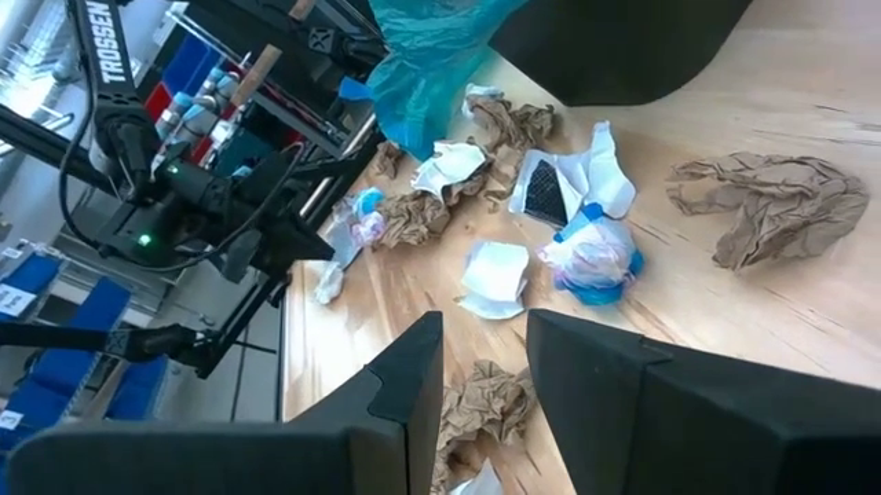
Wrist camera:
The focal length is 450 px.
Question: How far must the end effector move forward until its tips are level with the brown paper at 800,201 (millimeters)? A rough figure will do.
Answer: 85 mm.

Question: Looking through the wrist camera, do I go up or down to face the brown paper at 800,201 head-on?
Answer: Up.

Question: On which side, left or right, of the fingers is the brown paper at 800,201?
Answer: Right.

